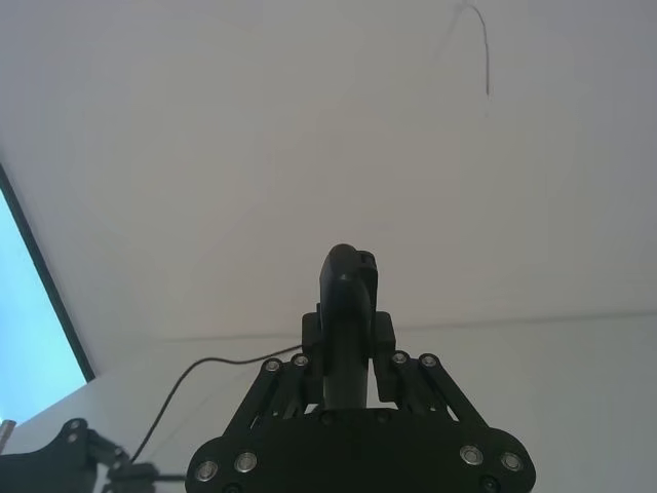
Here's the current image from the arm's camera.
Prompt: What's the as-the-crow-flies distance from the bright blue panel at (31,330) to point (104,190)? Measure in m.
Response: roughly 0.604m

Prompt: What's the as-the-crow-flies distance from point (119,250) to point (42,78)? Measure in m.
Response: roughly 0.357m

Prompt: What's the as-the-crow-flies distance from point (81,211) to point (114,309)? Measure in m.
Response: roughly 0.227m

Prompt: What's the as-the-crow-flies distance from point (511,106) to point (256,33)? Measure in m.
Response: roughly 0.360m

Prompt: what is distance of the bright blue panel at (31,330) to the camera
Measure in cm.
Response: 110.5cm.

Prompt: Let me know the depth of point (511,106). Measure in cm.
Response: Around 47.4cm.

